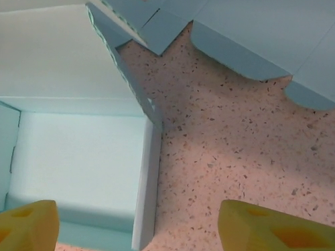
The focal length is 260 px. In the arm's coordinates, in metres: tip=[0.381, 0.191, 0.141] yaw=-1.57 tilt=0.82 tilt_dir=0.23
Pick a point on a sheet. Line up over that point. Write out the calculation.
Sheet: at (254, 6)
Going straight down, the gripper lands at: (177, 209)
Gap right in the picture ≈ 0.083 m
Gap up in the picture ≈ 0.176 m
Picture right, in the arm's axes = (cos(yaw), sin(yaw)) = (cos(-1.57), sin(-1.57)) = (0.001, -1.000)
Picture up, in the arm's axes = (-sin(yaw), cos(yaw)) = (1.000, 0.001)
Move = gap right · picture right + gap up · picture up = 0.083 · (0.001, -1.000) + 0.176 · (1.000, 0.001) = (0.176, -0.083) m
Target = tip + move = (0.381, 0.191) + (0.176, -0.083) = (0.557, 0.108) m
Distance to move = √(0.176² + (-0.083)²) = 0.195 m
Lined up before moving (within 0.02 m)? 0.195 ≥ 0.02, so no
